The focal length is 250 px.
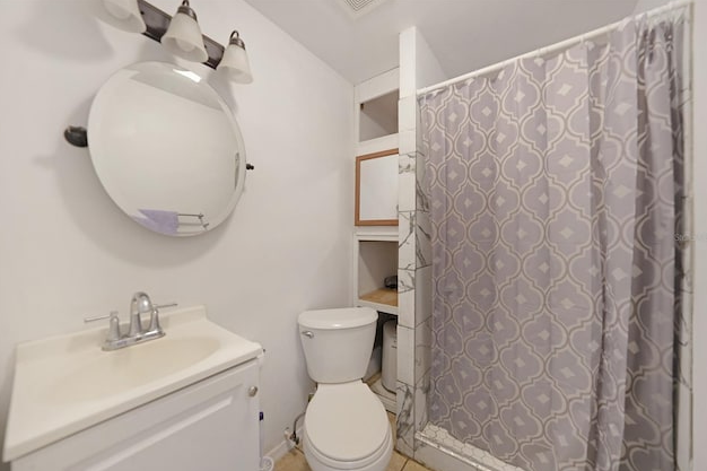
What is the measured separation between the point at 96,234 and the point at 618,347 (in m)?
1.85

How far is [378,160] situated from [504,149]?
80 cm

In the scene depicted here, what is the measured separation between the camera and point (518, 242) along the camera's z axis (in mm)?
1139

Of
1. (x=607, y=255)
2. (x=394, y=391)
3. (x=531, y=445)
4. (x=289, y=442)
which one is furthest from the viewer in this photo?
(x=394, y=391)

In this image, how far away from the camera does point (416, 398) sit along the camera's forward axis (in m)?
1.36

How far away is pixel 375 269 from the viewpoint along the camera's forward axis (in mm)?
2079

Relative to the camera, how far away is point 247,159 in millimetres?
1231

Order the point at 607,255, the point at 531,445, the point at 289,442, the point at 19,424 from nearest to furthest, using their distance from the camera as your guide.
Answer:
the point at 19,424 → the point at 607,255 → the point at 531,445 → the point at 289,442

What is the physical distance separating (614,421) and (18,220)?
2.03 meters

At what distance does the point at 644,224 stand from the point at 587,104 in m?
0.50

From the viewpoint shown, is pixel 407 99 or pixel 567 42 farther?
pixel 407 99

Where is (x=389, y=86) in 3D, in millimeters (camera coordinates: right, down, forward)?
(247, -1041, 1755)

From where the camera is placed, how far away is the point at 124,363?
0.79m

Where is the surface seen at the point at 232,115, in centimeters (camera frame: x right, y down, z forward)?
(-55, -54, 113)

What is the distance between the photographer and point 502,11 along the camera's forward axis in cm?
130

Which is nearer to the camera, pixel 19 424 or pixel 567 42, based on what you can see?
pixel 19 424

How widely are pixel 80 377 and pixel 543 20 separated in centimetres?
246

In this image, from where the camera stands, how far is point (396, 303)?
173cm

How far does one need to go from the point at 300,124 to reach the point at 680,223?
1685mm

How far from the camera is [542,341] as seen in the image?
1098 millimetres

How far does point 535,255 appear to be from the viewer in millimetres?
1105

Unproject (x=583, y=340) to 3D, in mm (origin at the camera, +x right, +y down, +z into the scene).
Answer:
(909, 416, 990)

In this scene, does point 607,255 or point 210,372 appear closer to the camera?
point 210,372
